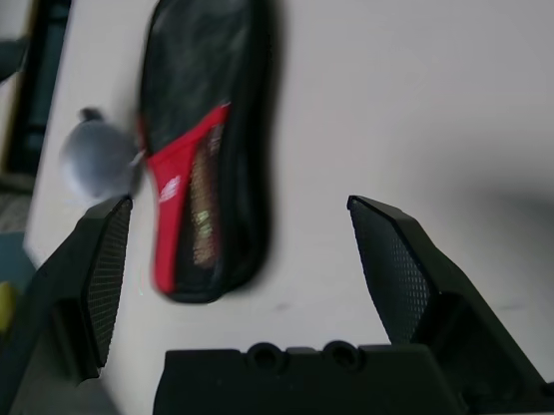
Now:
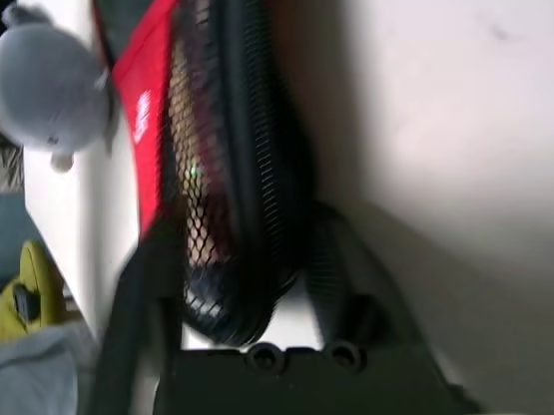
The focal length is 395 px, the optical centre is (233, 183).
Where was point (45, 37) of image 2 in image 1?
[105, 130]
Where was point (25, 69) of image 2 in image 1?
[90, 148]
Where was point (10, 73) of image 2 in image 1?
[81, 149]
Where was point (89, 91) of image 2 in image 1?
[126, 166]
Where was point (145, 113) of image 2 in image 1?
[174, 188]
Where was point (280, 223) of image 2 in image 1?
[238, 247]
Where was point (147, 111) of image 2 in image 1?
[175, 188]
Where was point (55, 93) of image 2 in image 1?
[106, 165]
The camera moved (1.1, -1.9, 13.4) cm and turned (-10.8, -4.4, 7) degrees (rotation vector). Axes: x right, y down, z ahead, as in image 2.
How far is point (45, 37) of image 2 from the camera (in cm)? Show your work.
Same point in image 1: (105, 130)
Lens distortion: small
Without the rotation = (105, 130) rotated by (10.8, 4.4, -7) degrees = (123, 68)
Disparity in x = 123 - 45 = 78 px
Pixels from centre = 123 - 233 = -110 px
Depth = (focal length × move right - pixels from centre × move ahead) / disparity = (395 × 1.1 - (-110) × 13.4) / 78 = (434.5 - (-1474)) / 78 = 1908.5 / 78 = 24.5 cm
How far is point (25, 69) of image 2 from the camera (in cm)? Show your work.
Same point in image 1: (90, 148)
Lens distortion: small
Without the rotation = (90, 148) rotated by (10.8, 4.4, -7) degrees = (112, 89)
Disparity in x = 112 - 25 = 87 px
Pixels from centre = 112 - 233 = -121 px
Depth = (focal length × move right - pixels from centre × move ahead) / disparity = (395 × 1.1 - (-121) × 13.4) / 87 = (434.5 - (-1621.4)) / 87 = 2055.9 / 87 = 23.6 cm
